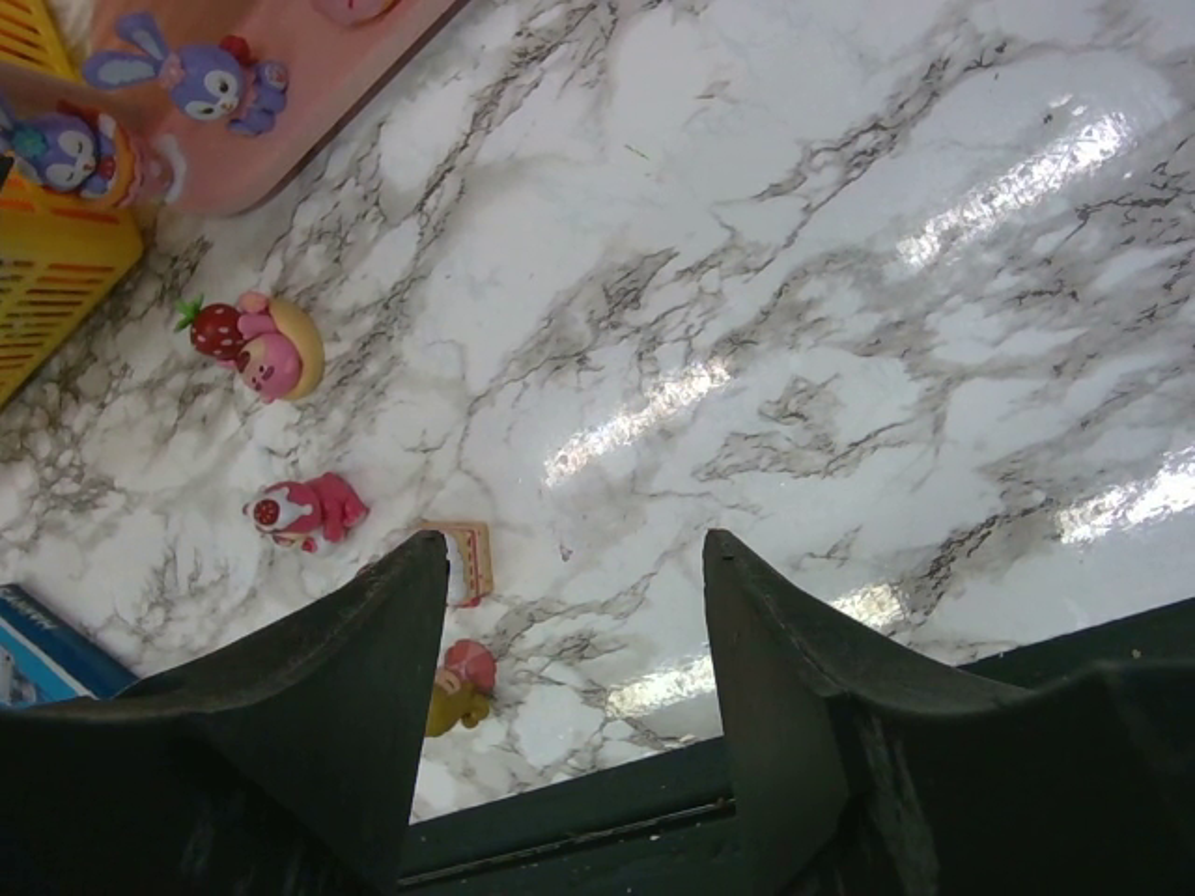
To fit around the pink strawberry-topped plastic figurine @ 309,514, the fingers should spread 52 mm.
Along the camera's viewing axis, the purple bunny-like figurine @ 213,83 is 338 mm out.
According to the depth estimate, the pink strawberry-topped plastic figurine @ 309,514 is 388 mm from the camera.
